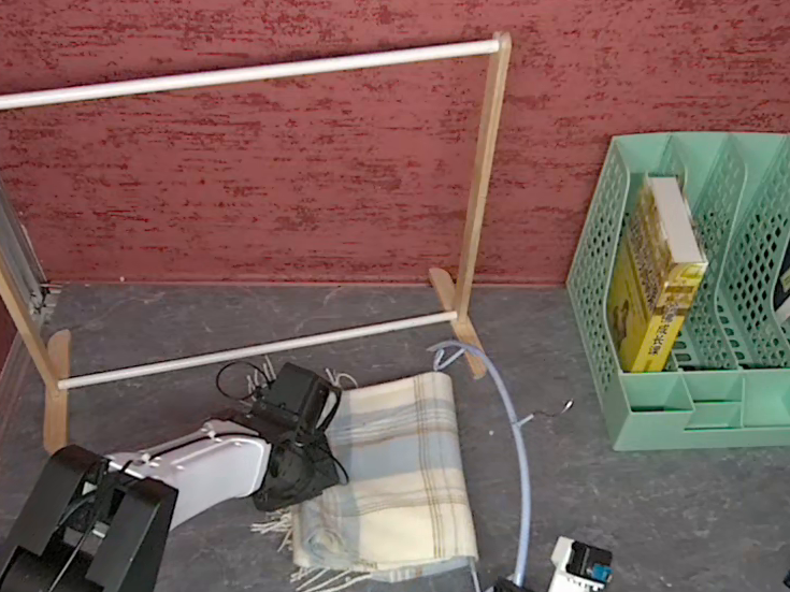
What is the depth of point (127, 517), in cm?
51.6
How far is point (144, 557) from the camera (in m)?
0.515
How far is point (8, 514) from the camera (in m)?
0.982
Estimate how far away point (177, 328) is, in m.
1.182
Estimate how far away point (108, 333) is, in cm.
117.8
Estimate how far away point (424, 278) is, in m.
1.254
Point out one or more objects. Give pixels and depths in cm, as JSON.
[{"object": "wooden clothes rack", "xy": [61, 385], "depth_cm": 108.7}]
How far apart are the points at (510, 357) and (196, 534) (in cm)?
51.1
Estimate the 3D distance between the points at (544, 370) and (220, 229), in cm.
52.8
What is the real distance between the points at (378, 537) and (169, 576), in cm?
25.6
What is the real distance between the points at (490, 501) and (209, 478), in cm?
47.5
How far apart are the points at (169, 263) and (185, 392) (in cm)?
24.7
